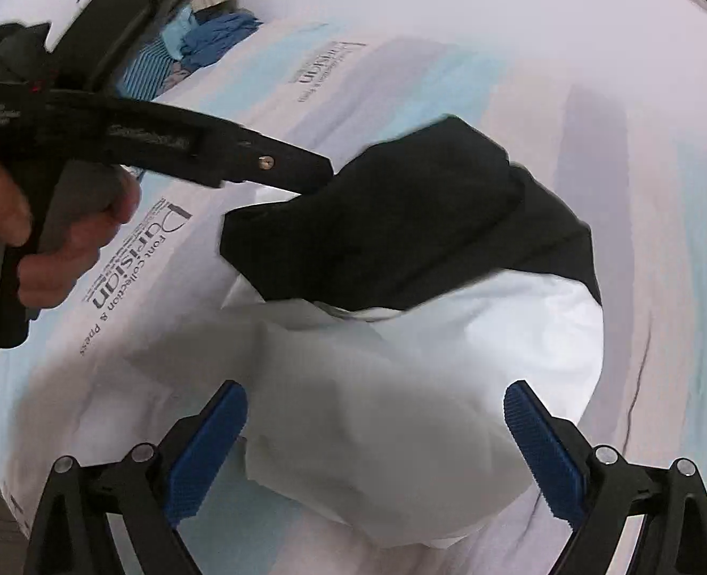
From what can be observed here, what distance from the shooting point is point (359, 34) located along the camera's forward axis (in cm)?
68.0

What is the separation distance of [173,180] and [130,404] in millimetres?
360

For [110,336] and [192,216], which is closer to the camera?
[110,336]

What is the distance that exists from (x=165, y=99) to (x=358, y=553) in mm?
1022

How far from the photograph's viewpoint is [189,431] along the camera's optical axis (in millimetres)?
75

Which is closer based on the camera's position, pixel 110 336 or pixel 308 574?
pixel 308 574

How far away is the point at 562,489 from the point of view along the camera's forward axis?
0.188ft

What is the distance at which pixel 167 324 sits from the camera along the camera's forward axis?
34.1cm

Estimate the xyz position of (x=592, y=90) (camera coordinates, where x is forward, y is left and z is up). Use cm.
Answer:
(51.7, -55.3, 47.6)

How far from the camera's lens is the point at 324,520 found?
223 millimetres

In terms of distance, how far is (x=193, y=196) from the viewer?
1.464 ft

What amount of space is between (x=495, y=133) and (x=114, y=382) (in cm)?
66.9

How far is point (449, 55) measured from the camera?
0.602 m

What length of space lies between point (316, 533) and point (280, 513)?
3.4 centimetres

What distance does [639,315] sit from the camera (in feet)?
0.980

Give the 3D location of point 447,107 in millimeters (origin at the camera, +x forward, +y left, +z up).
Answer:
(519, -166, 331)

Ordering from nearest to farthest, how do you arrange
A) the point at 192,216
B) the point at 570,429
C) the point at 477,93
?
the point at 570,429
the point at 192,216
the point at 477,93
